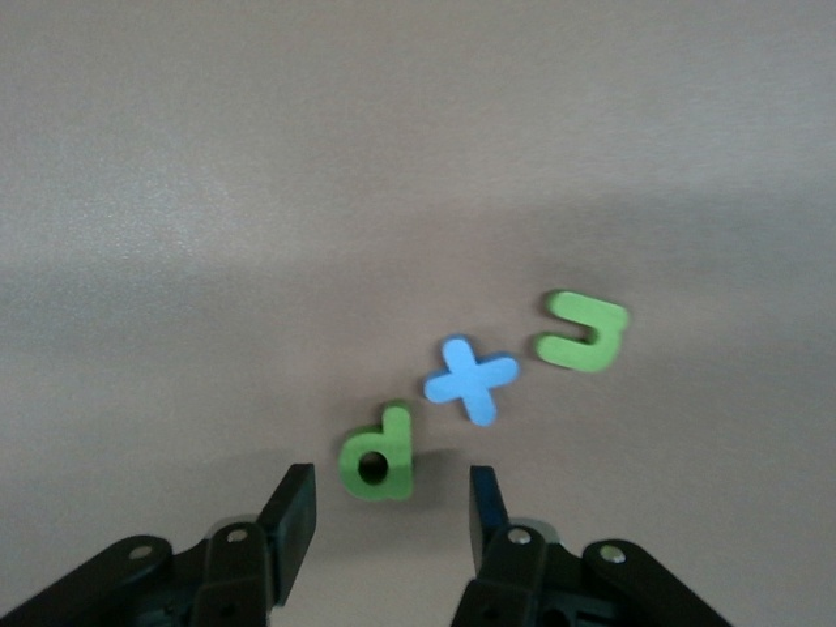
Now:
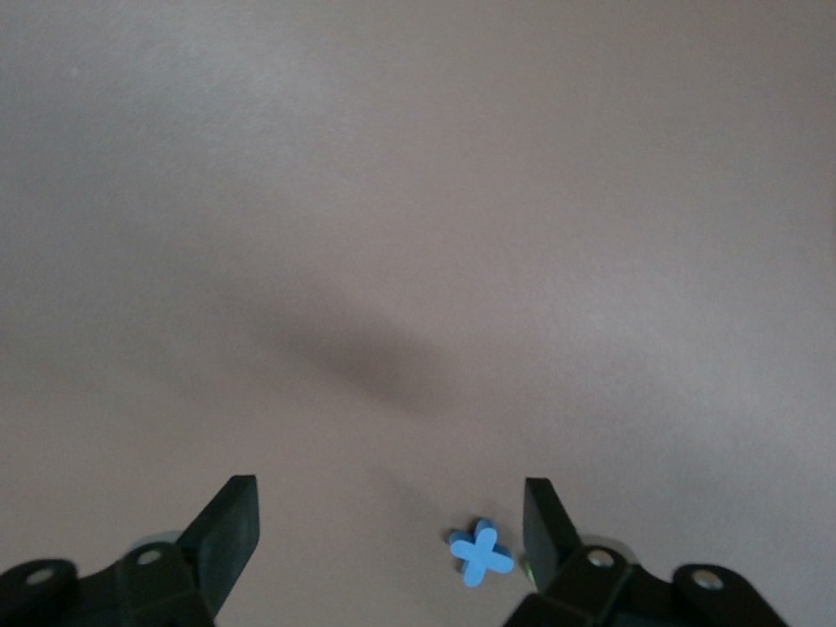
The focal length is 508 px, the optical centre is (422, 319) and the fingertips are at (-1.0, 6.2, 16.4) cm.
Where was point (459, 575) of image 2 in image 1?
[466, 418]
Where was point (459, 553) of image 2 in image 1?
[445, 395]
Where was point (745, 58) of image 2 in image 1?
out of view
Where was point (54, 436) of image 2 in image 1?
out of view
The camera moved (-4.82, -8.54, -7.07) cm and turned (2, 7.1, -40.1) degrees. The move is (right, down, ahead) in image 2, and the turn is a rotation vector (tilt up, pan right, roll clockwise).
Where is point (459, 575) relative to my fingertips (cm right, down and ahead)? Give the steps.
Same point in image 1: (466, 418)
Lens distortion: small
Corrected for the turn = (466, 418) rotated by (-2, -7.1, 40.1) degrees = (327, 420)
Disparity in y = 420 - 575 = -155 px
Pixels from centre = 420 - 319 = 101 px
Depth = (focal length * move down - pixels from centre * move ahead) / disparity = (508 * (-8.54) - 101 * (-7.07)) / (-155) = (-4338.32 - (-714.07)) / (-155) = -3624.25 / (-155) = 23.4 cm
Right of the camera = (x - centre x) * depth / focal length = (459 - 422) * 23.4 / 508 = 1.7 cm
Down from the camera = (y - centre y) * depth / focal length = (575 - 319) * 23.4 / 508 = 11.8 cm
From the fingertips = (right, down, depth) - fingertips = (1.7, 11.8, 23.4) - (-1.0, 6.2, 16.4) = (2.7, 5.6, 7.0) cm
Between the fingers? no
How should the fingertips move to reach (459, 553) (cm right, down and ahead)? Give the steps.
Same point in image 1: (445, 395)
Lens distortion: small
Corrected for the turn = (445, 395) rotated by (-2, -7.1, 40.1) degrees = (326, 388)
Disparity in y = 388 - 553 = -165 px
Pixels from centre = 388 - 319 = 69 px
Depth = (focal length * move down - pixels from centre * move ahead) / disparity = (508 * (-8.54) - 69 * (-7.07)) / (-165) = (-4338.32 - (-487.83)) / (-165) = -3850.49 / (-165) = 23.3 cm
Right of the camera = (x - centre x) * depth / focal length = (459 - 422) * 23.3 / 508 = 1.7 cm
Down from the camera = (y - centre y) * depth / focal length = (553 - 319) * 23.3 / 508 = 10.7 cm
From the fingertips = (right, down, depth) - fingertips = (1.7, 10.7, 23.3) - (-1.0, 6.2, 16.4) = (2.7, 4.5, 6.9) cm
Between the fingers? no
